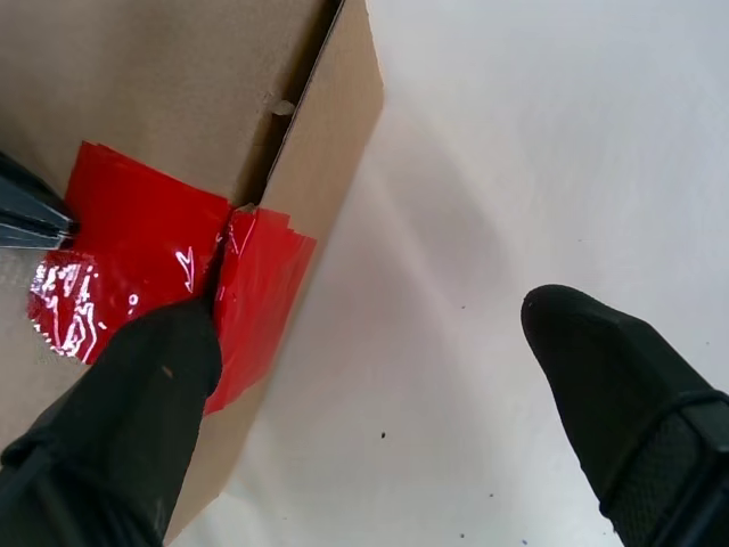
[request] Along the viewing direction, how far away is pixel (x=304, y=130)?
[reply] 10.4 cm.
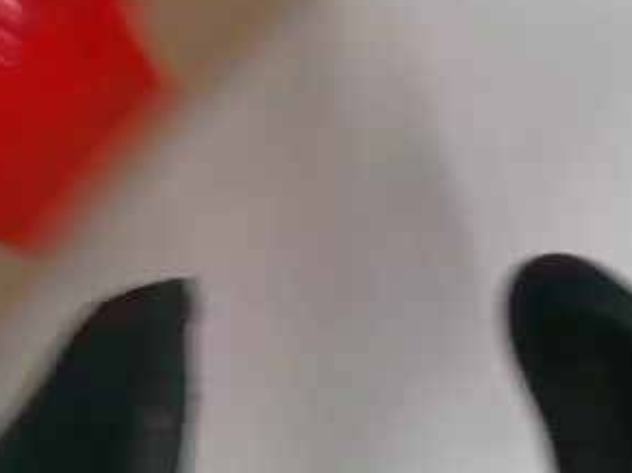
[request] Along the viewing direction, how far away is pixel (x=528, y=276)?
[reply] 9.6 cm.
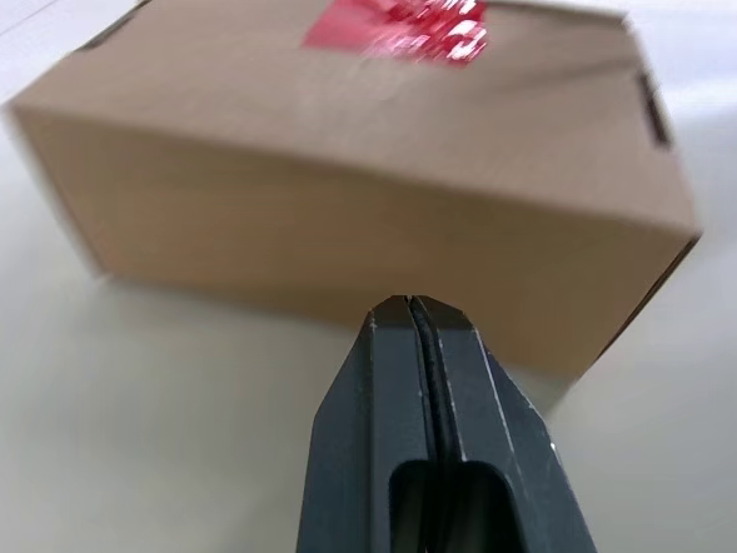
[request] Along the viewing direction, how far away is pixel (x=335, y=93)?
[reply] 12.2 cm.
